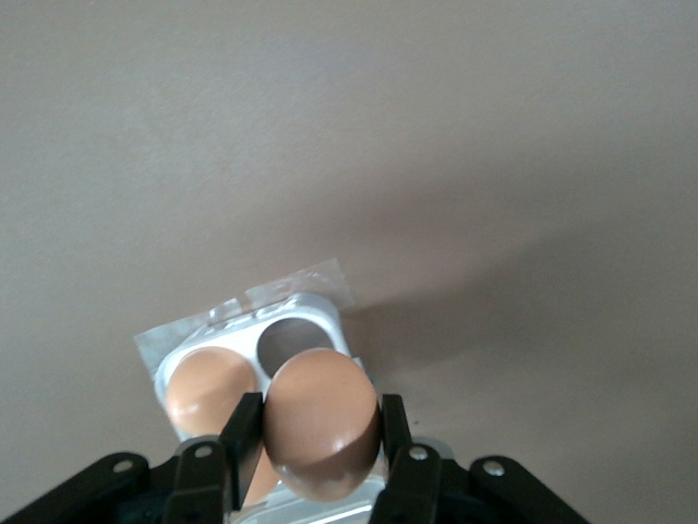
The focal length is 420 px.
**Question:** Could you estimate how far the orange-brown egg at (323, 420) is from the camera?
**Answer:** 13.9 cm

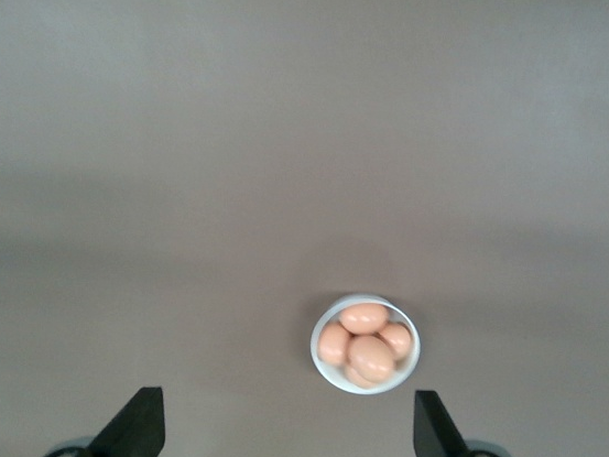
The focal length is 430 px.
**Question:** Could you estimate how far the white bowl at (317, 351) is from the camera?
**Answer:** 48.0 cm

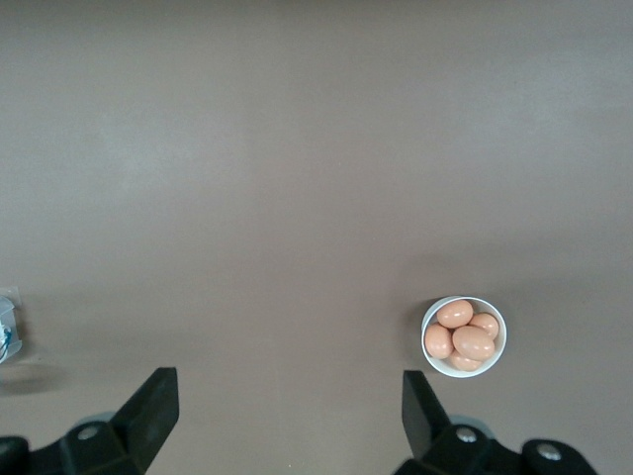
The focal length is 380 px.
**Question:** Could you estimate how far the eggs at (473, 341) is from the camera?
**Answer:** 50.6 cm

